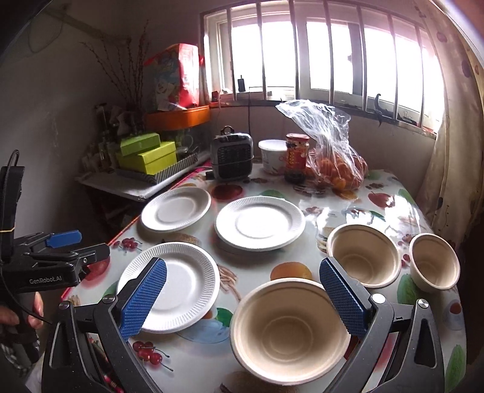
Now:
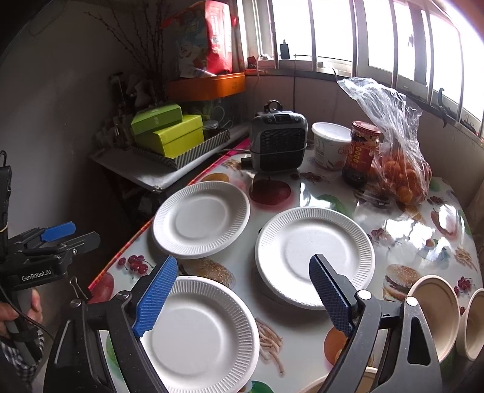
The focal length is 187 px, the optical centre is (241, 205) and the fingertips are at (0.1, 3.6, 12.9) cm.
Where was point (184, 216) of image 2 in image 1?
[164, 210]
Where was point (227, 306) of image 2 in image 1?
[197, 257]
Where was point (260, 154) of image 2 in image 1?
[218, 165]
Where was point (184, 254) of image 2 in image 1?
[164, 230]
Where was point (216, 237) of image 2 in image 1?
[187, 219]
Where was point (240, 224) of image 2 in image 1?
[204, 209]
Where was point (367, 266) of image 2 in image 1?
[298, 226]
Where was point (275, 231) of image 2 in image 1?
[229, 212]
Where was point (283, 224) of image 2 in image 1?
[235, 208]
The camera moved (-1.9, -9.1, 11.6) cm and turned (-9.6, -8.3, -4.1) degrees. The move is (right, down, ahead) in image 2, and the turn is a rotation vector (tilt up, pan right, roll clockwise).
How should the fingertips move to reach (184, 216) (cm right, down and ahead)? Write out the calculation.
In image 1: (164, 210)
Lens distortion: small
Without the rotation = (164, 210) rotated by (9.6, 8.3, 4.1) degrees = (194, 175)
Disparity in y = 175 - 216 = -41 px
Pixels from centre = 175 - 205 = -30 px
Depth = (focal length · move down - pixels from centre · move ahead) / disparity = (187 · (-9.1) - (-30) · 11.6) / (-41) = (-1701.7 - (-348)) / (-41) = -1353.7 / (-41) = 33.0 cm
Right of the camera ≈ -10.4 cm
Down from the camera ≈ 2.1 cm
Offset = (right, down, depth) - fingertips = (-10.4, 2.1, 33.0) - (0.1, 3.6, 12.9) = (-10.5, -1.5, 20.1) cm
Would the fingertips close on that exact spot? no
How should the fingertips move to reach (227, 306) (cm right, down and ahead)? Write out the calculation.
In image 1: (197, 257)
Lens distortion: too large to triangulate
Estimated depth ≈ 19.9 cm
Right of the camera ≈ -1.6 cm
Down from the camera ≈ 12.1 cm
Offset = (right, down, depth) - fingertips = (-1.6, 12.1, 19.9) - (0.1, 3.6, 12.9) = (-1.7, 8.5, 7.0) cm
Would the fingertips close on that exact spot? no
